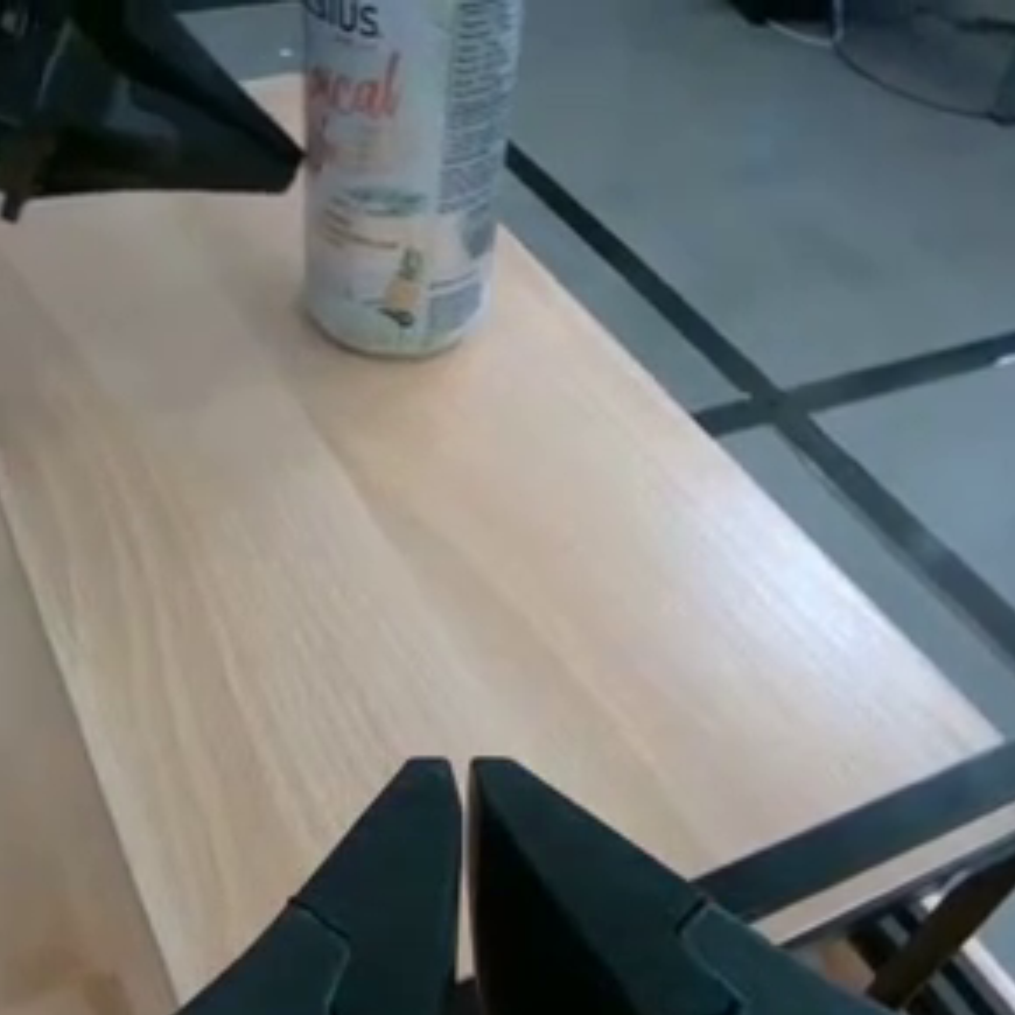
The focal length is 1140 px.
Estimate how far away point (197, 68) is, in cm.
29.6
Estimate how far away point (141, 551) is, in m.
0.287
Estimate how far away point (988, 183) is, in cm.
254.4
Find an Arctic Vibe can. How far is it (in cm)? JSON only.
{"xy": [414, 57], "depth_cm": 28.1}
